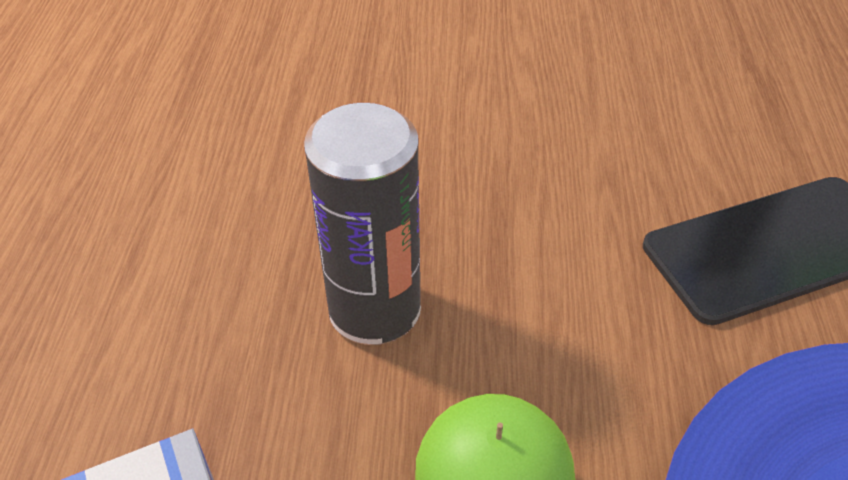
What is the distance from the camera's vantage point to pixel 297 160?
580mm

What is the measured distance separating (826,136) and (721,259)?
0.524ft

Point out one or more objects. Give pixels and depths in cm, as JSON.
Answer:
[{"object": "phone", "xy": [756, 251], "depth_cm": 51.0}]

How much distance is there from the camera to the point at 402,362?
467 mm

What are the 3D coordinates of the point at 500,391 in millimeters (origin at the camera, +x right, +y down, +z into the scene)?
(41, 81, 454)

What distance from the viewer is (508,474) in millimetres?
353

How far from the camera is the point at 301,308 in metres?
0.493

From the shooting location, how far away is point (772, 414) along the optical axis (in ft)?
1.411

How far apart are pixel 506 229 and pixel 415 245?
0.380ft

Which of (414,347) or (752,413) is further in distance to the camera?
(414,347)

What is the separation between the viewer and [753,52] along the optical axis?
66.1cm

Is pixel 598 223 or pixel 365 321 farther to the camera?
pixel 598 223

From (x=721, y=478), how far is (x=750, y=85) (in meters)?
0.338

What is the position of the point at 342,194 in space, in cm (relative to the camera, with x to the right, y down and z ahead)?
(-3.7, -2.1, 38.6)

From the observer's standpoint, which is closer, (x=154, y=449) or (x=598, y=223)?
(x=154, y=449)

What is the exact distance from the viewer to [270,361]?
1.536ft

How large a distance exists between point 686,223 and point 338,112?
243 millimetres

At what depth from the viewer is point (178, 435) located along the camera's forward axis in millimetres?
358
